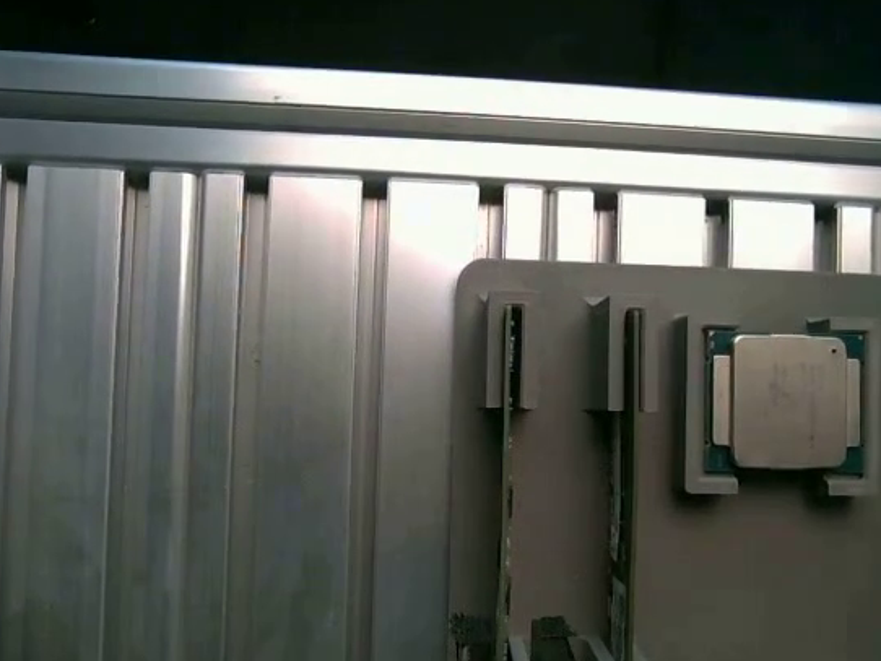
A grasp on the square silver processor at 787,377 requires a jaw opening of about 37mm.
